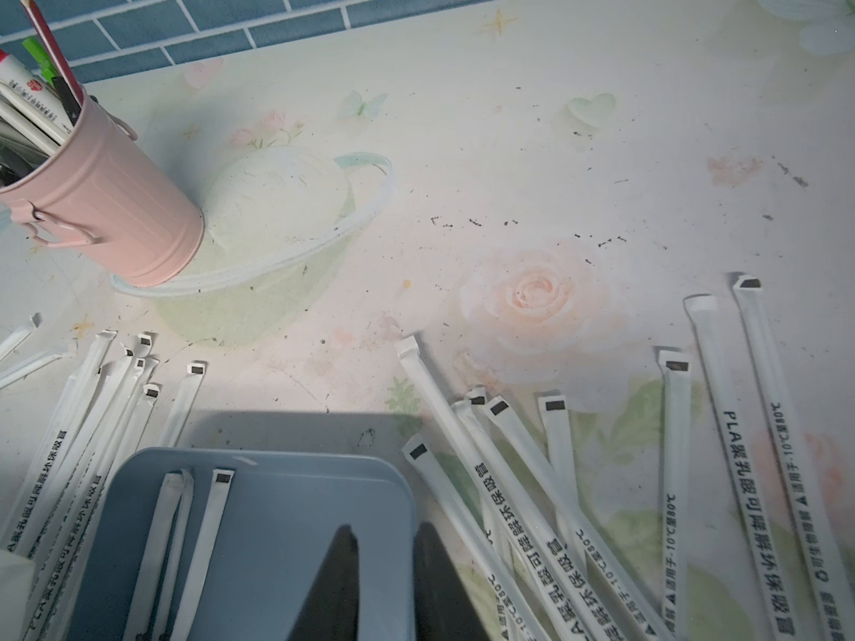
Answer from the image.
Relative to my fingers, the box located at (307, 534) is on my left.
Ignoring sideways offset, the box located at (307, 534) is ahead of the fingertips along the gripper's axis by 8 cm.
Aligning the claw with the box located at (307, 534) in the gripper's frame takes 4 cm left and 11 cm down.
